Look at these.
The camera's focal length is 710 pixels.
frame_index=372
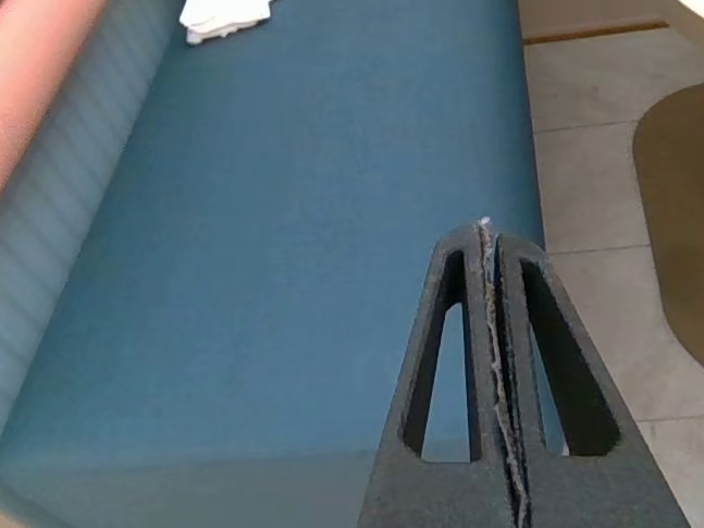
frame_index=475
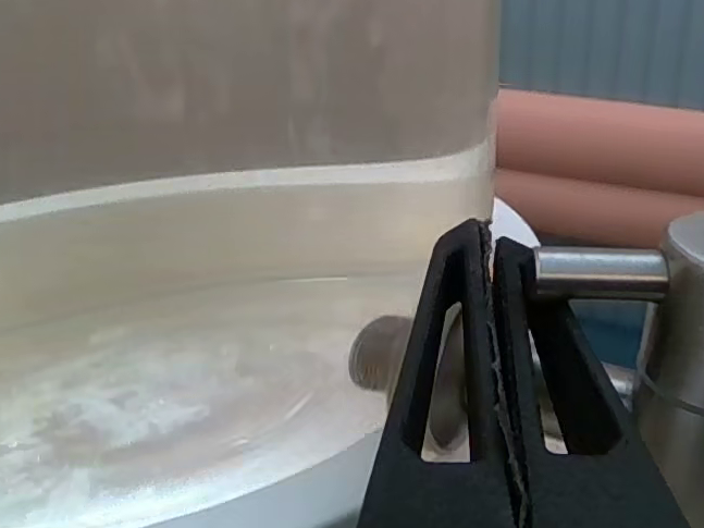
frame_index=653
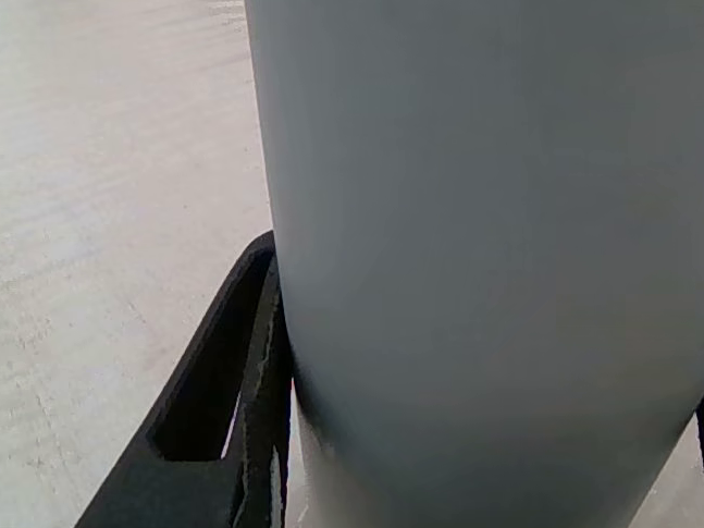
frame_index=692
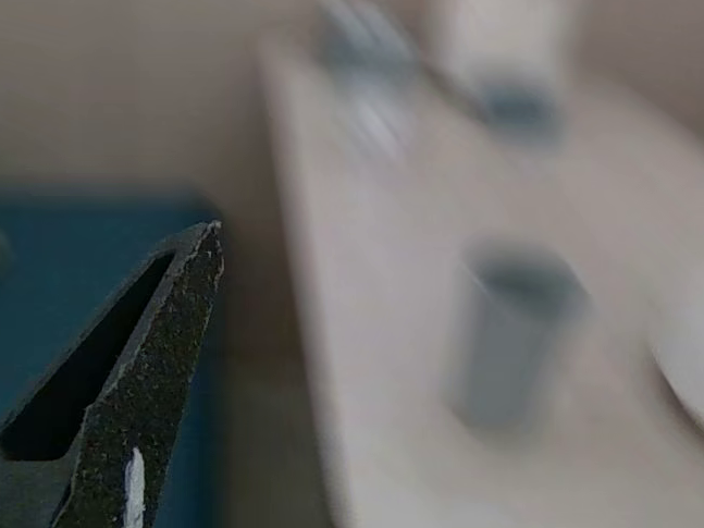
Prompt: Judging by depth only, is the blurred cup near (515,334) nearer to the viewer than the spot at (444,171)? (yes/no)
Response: Yes

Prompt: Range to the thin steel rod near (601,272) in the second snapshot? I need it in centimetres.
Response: 12.2 cm or so.

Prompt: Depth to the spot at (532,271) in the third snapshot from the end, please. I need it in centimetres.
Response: It's 12.1 cm away.

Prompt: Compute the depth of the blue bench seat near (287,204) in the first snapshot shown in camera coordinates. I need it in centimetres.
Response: It's about 77.0 cm away.

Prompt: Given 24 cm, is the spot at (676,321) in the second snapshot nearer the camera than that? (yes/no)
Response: Yes

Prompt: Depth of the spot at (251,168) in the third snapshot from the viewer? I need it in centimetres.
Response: 26.1 cm or so.

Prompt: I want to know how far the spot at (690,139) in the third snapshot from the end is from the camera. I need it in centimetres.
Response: Roughly 97.7 cm from the viewpoint.

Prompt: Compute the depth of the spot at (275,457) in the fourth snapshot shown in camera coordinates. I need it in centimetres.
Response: I'd say 130.4 cm.

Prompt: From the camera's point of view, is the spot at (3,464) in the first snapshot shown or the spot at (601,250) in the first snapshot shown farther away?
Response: The spot at (601,250) in the first snapshot shown is farther.

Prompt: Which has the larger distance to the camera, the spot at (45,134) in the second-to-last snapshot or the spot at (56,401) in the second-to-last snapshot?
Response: The spot at (45,134) in the second-to-last snapshot is deeper.

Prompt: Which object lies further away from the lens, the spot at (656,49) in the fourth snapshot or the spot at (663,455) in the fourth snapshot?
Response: Probably the spot at (656,49) in the fourth snapshot.

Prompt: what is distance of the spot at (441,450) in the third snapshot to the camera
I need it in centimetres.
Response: Somewhere near 8.8 cm.

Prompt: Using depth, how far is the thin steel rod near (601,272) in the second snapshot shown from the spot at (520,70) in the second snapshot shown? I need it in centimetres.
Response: The distance is about 101.7 cm.

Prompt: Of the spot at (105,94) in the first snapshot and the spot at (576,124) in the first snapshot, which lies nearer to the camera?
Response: The spot at (105,94) in the first snapshot is in front.

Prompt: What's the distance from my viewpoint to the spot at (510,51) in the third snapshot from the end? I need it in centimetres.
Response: Estimated at 106.0 cm.

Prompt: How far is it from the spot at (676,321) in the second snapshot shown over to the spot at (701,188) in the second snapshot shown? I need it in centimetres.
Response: It's about 99.4 cm.

